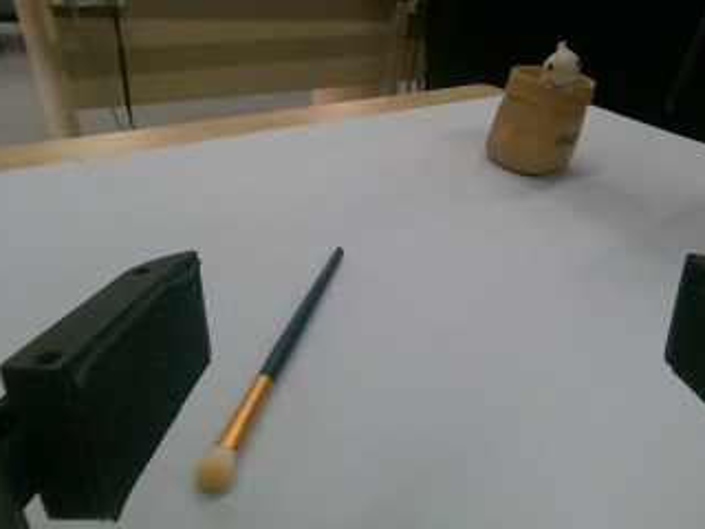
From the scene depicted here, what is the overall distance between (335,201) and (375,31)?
1731mm

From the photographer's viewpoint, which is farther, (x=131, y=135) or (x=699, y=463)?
(x=131, y=135)

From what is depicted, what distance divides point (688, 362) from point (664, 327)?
0.20 meters

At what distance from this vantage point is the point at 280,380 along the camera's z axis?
20.6cm

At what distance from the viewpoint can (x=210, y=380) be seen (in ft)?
0.67

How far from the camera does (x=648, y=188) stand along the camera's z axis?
40.9 cm

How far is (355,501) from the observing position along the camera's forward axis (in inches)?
6.48

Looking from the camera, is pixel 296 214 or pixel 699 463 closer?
pixel 699 463

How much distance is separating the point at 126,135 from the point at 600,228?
1.369 ft

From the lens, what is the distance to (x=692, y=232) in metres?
0.35

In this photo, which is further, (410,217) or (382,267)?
(410,217)

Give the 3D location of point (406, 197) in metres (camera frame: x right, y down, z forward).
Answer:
(0.041, -0.050, 0.357)

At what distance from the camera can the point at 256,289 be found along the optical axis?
0.26 meters

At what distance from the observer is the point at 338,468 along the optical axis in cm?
17.4

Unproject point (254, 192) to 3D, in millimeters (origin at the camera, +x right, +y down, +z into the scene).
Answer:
(-68, -50, 341)

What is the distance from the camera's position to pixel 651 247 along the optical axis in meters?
0.32

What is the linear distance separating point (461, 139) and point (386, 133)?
7.5cm
